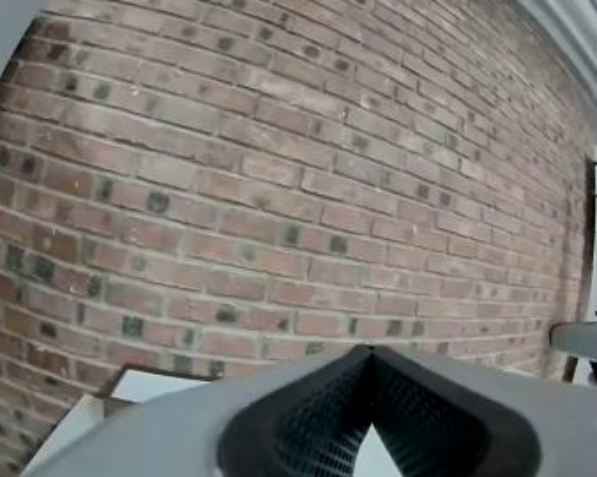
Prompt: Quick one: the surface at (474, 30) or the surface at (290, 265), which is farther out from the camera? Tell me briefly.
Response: My answer is the surface at (474, 30).

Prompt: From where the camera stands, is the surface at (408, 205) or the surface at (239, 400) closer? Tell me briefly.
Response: The surface at (239, 400) is nearer.

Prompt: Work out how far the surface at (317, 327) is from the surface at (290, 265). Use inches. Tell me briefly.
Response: I'd say 5.8 in.

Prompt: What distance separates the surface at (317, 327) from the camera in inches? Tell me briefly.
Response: Depth: 22.3 in.

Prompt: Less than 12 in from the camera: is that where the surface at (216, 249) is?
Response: No.

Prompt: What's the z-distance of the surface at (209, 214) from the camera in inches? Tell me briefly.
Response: 20.2 in from the camera.

